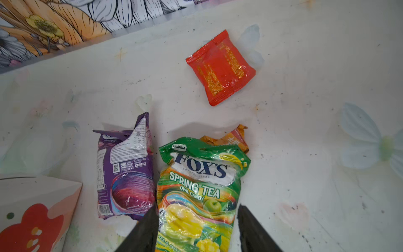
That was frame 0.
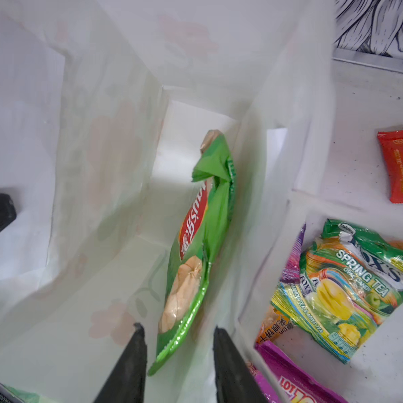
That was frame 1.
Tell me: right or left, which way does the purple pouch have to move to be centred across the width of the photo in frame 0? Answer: right
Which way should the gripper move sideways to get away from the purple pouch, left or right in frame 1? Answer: left
